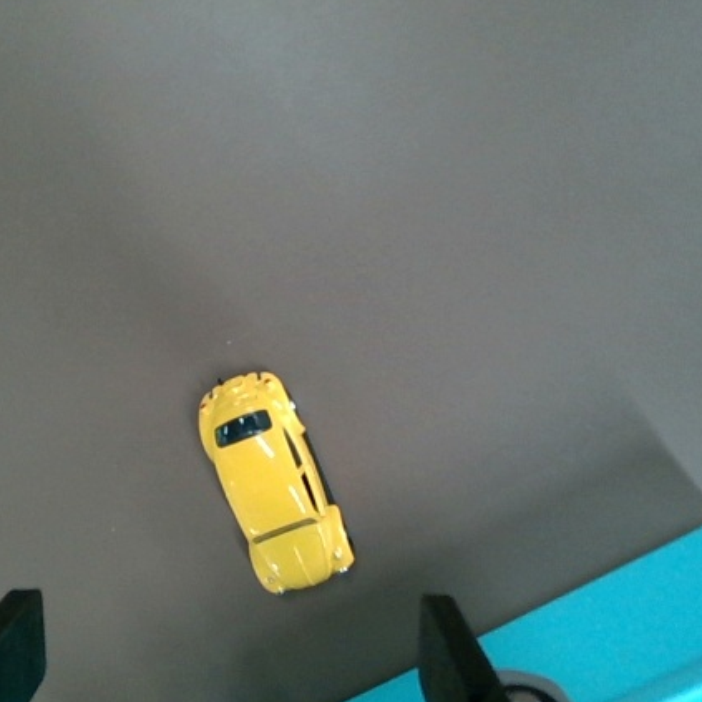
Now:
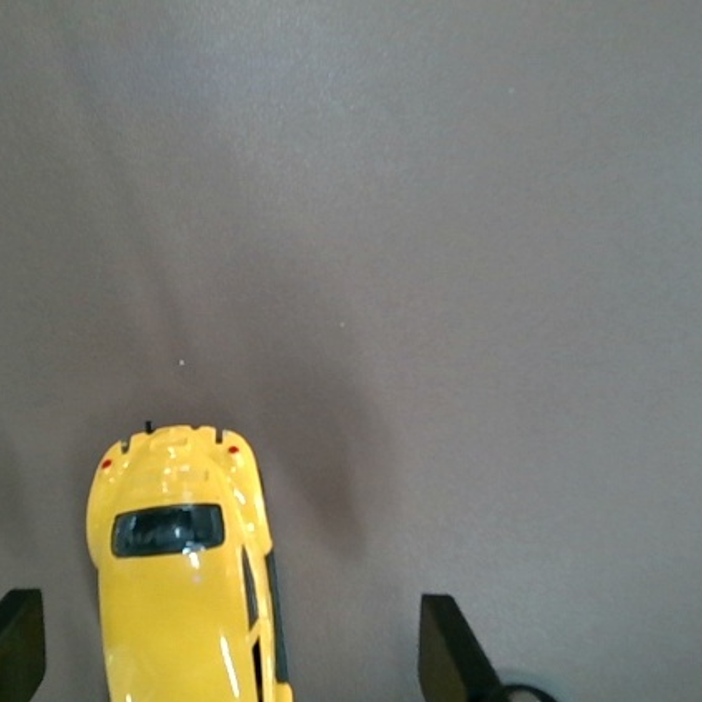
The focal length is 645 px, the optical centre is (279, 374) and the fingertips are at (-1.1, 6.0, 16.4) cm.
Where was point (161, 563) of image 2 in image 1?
[243, 445]
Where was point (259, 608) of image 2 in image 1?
[301, 458]
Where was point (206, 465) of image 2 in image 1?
[255, 392]
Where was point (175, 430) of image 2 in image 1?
[234, 379]
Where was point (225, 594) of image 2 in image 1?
[279, 453]
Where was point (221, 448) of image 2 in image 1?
[261, 382]
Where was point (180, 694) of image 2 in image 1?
[270, 509]
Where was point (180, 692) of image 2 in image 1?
[270, 508]
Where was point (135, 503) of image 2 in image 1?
[223, 420]
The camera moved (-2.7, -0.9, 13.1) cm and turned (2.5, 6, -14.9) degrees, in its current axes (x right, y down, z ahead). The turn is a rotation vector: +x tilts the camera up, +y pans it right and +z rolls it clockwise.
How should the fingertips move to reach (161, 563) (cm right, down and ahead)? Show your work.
In image 1: (243, 445)
Lens distortion: small
Without the rotation = (243, 445) rotated by (-2.5, -6, 14.9) degrees = (154, 454)
Disparity in y = 454 − 563 = -109 px
Pixels from centre = 454 − 374 = 80 px
Depth = (focal length × move down − pixels from centre × move ahead) ÷ disparity = (645 × (-0.9) − 80 × 13.1) ÷ (-109) = (-580.5 − 1048) ÷ (-109) = -1628.5 ÷ (-109) = 14.9 cm
Right of the camera = (x − centre x) × depth ÷ focal length = (161 − 279) × 14.9 ÷ 645 = -2.7 cm
Down from the camera = (y − centre y) × depth ÷ focal length = (563 − 374) × 14.9 ÷ 645 = 4.4 cm
Offset = (right, down, depth) − fingertips = (-2.7, 4.4, 14.9) − (-1.1, 6.0, 16.4) = (-1.6, -1.6, -1.5) cm
Between the fingers? maybe
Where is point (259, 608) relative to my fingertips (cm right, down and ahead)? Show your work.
In image 1: (301, 458)
Lens distortion: small
Without the rotation = (301, 458) rotated by (-2.5, -6, 14.9) degrees = (208, 481)
Disparity in y = 481 − 608 = -127 px
Pixels from centre = 481 − 374 = 107 px
Depth = (focal length × move down − pixels from centre × move ahead) ÷ disparity = (645 × (-0.9) − 107 × 13.1) ÷ (-127) = (-580.5 − 1401.7) ÷ (-127) = -1982.2 ÷ (-127) = 15.6 cm
Right of the camera = (x − centre x) × depth ÷ focal length = (259 − 279) × 15.6 ÷ 645 = -0.5 cm
Down from the camera = (y − centre y) × depth ÷ focal length = (608 − 374) × 15.6 ÷ 645 = 5.7 cm
Offset = (right, down, depth) − fingertips = (-0.5, 5.7, 15.6) − (-1.1, 6.0, 16.4) = (0.6, -0.3, -0.8) cm
Between the fingers? yes
